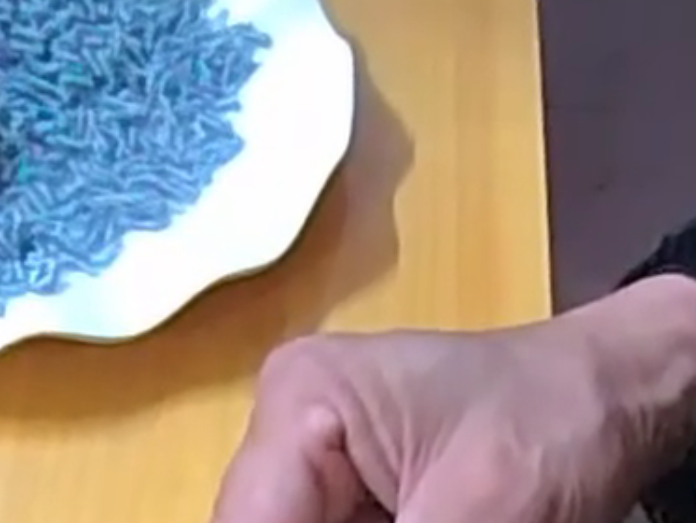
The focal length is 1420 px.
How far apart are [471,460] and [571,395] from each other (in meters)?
0.03

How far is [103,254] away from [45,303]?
0.03 meters

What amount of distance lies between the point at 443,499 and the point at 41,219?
6.68 inches

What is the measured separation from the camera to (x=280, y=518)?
11.53 inches

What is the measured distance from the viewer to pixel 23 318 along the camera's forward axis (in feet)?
1.24

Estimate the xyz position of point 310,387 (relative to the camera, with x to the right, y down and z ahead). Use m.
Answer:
(-0.008, 0.027, 0.303)

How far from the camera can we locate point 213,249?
0.40 metres

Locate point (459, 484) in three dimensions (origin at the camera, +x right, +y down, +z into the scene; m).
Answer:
(0.023, 0.047, 0.293)

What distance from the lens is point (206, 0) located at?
0.47m

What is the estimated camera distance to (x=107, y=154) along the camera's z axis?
0.43m

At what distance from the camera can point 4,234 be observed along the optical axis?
1.316ft

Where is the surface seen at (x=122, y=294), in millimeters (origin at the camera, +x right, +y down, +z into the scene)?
(-63, 9, 392)

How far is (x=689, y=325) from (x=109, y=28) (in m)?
0.22

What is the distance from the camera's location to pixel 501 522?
11.34 inches

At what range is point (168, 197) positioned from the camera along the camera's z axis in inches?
16.71

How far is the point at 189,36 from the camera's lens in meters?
0.46

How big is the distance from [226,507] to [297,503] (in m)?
0.01

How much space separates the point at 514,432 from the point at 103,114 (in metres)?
0.20
